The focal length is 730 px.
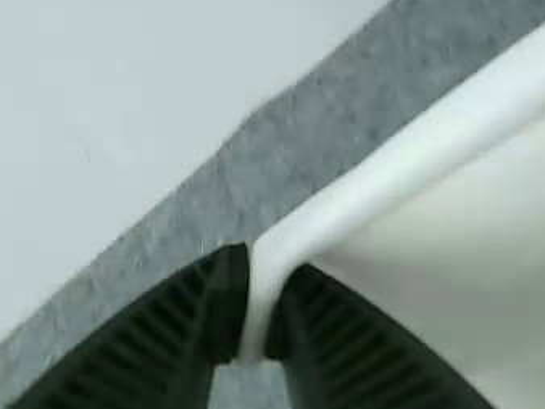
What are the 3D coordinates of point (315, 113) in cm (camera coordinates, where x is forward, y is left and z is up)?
(32.3, -1.9, 4.1)

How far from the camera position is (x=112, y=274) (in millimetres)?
382

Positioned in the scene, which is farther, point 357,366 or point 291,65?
point 291,65

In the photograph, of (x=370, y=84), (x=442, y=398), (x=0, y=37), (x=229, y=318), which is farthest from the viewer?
(x=370, y=84)

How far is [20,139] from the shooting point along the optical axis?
0.321 meters

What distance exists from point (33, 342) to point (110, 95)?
16.4cm

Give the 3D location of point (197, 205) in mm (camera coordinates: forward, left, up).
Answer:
(356, 36, 0)

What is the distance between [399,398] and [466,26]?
0.220 meters

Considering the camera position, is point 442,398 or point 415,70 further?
point 415,70

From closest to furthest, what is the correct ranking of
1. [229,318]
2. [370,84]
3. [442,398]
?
[442,398]
[229,318]
[370,84]

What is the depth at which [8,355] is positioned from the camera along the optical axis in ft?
1.380

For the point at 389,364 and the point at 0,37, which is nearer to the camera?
the point at 389,364

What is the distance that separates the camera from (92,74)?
0.305 meters

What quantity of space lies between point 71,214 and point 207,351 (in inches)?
10.55

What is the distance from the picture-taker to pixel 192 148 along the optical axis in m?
0.353

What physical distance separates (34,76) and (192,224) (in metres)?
0.102

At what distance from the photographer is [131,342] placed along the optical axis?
4.22 inches

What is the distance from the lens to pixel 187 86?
0.325 m

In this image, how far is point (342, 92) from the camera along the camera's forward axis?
0.316 meters

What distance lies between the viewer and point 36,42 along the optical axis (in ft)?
0.932

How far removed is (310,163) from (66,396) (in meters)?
0.228

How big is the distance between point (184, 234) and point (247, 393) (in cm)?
8.7

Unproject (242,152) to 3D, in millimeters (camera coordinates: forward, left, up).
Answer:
(345, 14, 25)
